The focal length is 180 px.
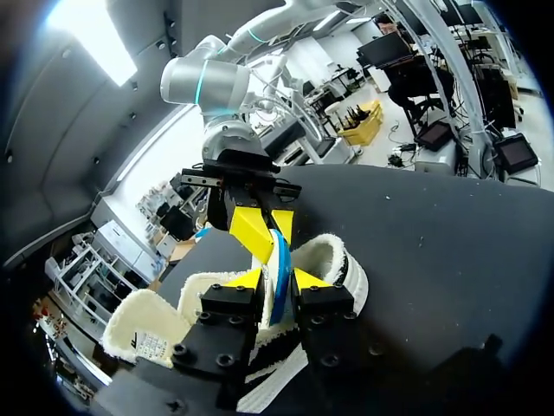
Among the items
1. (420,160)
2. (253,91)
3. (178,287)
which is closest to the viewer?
(178,287)

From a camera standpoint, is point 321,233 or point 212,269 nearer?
point 321,233

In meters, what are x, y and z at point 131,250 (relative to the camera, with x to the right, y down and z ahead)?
(-3.271, 1.038, 2.985)

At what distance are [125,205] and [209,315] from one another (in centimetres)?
548.6

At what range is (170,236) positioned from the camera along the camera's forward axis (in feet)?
10.777

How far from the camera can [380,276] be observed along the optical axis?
0.133m

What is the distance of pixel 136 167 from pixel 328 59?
688.9cm

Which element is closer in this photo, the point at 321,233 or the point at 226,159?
the point at 226,159

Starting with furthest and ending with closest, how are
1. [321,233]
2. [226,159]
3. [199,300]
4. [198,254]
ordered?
[198,254] → [321,233] → [226,159] → [199,300]

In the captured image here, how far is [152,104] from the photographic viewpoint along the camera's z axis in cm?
314.4

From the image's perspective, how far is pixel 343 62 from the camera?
4.785 m

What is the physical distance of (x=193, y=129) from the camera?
4.048 meters

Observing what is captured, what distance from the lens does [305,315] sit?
0.068 m

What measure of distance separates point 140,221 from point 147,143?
6.794 feet

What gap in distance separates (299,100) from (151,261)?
14.204ft

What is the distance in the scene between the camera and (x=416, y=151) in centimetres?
122.6

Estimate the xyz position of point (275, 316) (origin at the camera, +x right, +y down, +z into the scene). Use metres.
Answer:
(-0.002, 0.067, 0.093)

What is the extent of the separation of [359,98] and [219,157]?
481.1 cm

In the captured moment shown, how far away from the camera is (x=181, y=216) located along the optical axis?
315.3 centimetres

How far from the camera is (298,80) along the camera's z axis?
4.632 ft

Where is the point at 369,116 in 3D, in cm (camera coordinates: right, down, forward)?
(111.7, -107.0, 188.1)

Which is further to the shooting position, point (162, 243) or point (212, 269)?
point (162, 243)

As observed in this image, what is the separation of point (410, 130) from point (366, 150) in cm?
59.9
